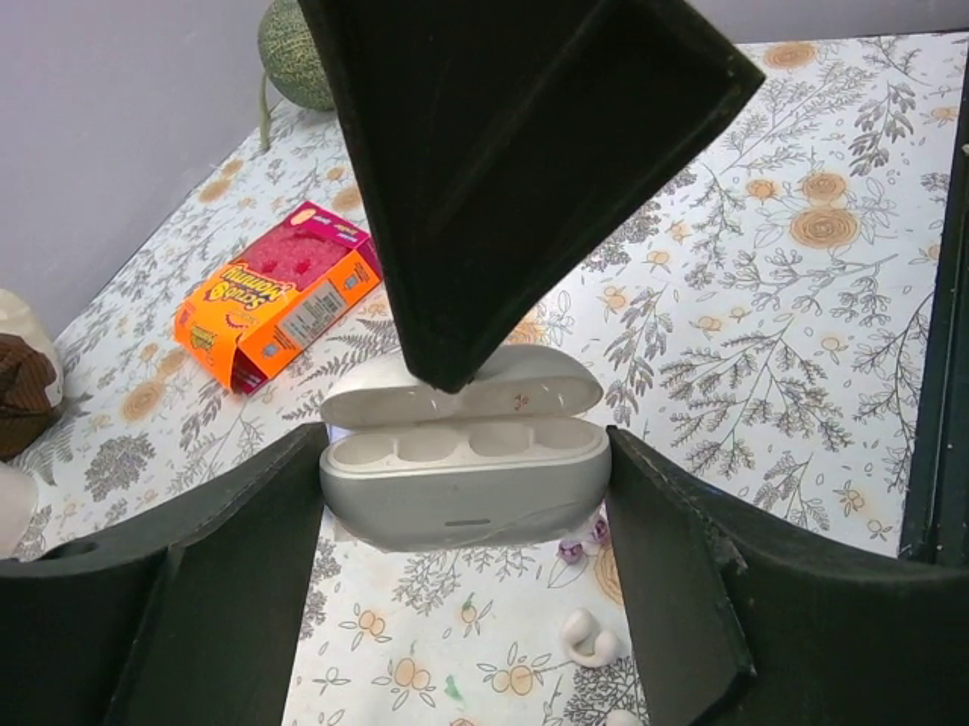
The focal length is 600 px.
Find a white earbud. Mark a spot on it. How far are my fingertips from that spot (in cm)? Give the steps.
Where the fingertips would meet: pixel (467, 440), depth ≈ 14.9 cm
White earbud: pixel (591, 646), depth ≈ 28.2 cm
Forward = object depth - fingertip depth = 28.2 - 14.9 = 13.3 cm
Right of the fingertips ≈ 5.8 cm
Down from the fingertips ≈ 11.5 cm
Total distance = √(forward² + right² + down²) = √(13.3² + 5.8² + 11.5²) = 18.5 cm
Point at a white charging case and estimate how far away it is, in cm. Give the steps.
Location: (486, 465)
Edges: (321, 462), (606, 436)
Span in pixels = √((606 - 321)² + (462 - 436)²) = 286 px
Actual span ≈ 6.4 cm
Distance = focal length × actual span / span in pixels = 600 × 6.4 / 286 = 13.4 cm
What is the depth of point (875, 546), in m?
0.273
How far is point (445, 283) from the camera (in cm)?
11.1
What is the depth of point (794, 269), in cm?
37.6
